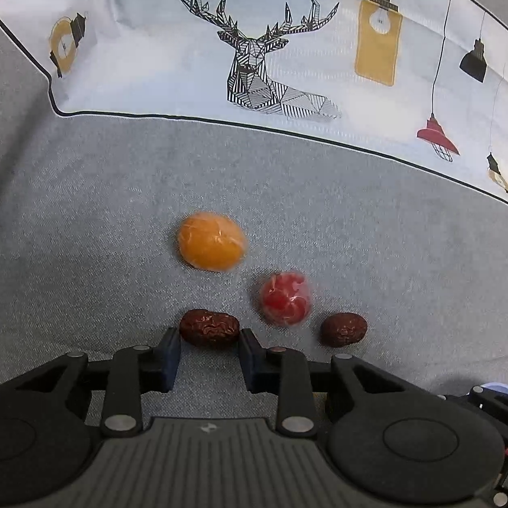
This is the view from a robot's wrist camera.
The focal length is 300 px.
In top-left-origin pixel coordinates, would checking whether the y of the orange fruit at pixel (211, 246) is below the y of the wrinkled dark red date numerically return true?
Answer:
yes
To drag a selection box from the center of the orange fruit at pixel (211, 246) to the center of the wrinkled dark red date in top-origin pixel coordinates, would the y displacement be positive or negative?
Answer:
positive
